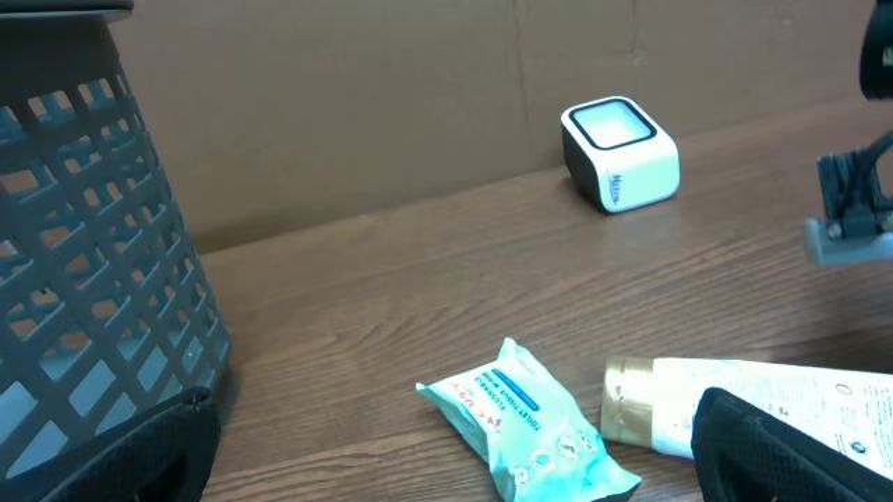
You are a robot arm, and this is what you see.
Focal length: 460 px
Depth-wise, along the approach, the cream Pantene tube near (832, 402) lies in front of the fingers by 8.4 cm.
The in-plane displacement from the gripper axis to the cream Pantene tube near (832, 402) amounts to 17.6 cm to the right and 8.0 cm down.
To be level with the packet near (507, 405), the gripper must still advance 12.5 cm.
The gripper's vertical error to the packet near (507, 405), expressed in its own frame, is 12.1 cm down.
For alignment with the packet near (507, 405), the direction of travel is right.
